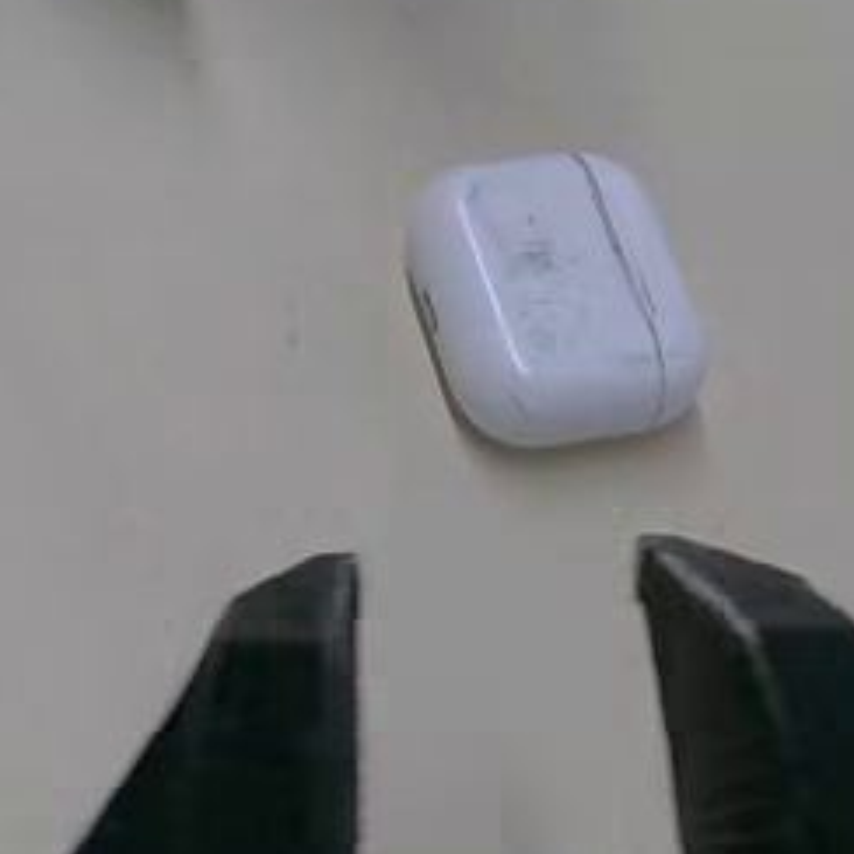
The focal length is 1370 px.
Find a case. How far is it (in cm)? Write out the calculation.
Location: (554, 295)
Edges: (421, 326), (679, 275)
Span in pixels = √((679 − 421)² + (326 − 275)²) = 263 px
Physical span ≈ 4.2 cm
Distance = focal length × physical span ÷ span in pixels = 1370 × 4.2 ÷ 263 = 21.9 cm
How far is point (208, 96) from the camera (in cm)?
23.7
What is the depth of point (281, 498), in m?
0.205
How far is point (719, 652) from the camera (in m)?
0.079
